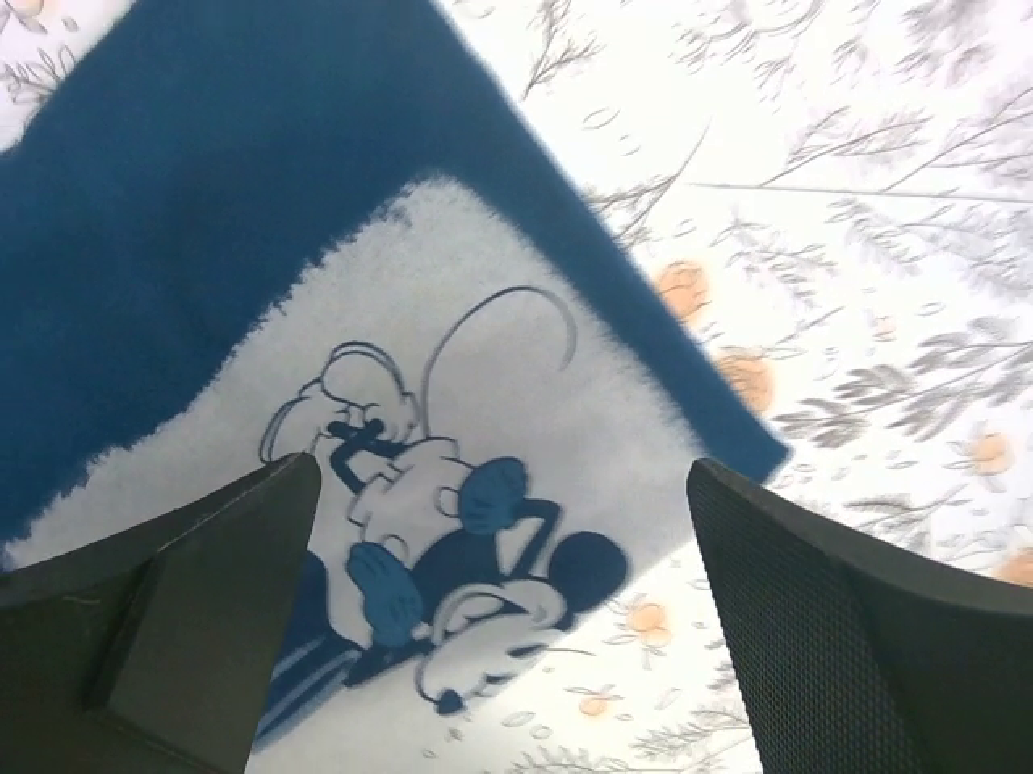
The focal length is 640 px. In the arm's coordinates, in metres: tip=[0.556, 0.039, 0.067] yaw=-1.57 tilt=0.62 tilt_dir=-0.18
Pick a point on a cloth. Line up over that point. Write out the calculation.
Cloth: pixel (307, 241)
Going straight down, the gripper lands at: (483, 421)
Gap right in the picture ~ -0.048 m
Gap up in the picture ~ 0.051 m
Picture right, in the arm's axes = (cos(yaw), sin(yaw)) = (cos(-1.57), sin(-1.57)) = (0.001, -1.000)
Picture up, in the arm's axes = (-sin(yaw), cos(yaw)) = (1.000, 0.001)
Move = gap right * picture right + gap up * picture up = -0.048 * (0.001, -1.000) + 0.051 * (1.000, 0.001) = (0.051, 0.048) m
Goal = tip + move = (0.556, 0.039) + (0.051, 0.048) = (0.607, 0.087) m
Length of the move = sqrt(0.051**2 + 0.048**2) = 0.070 m
Lined up before the move (within 0.02 m)? 0.070 >= 0.02, so no
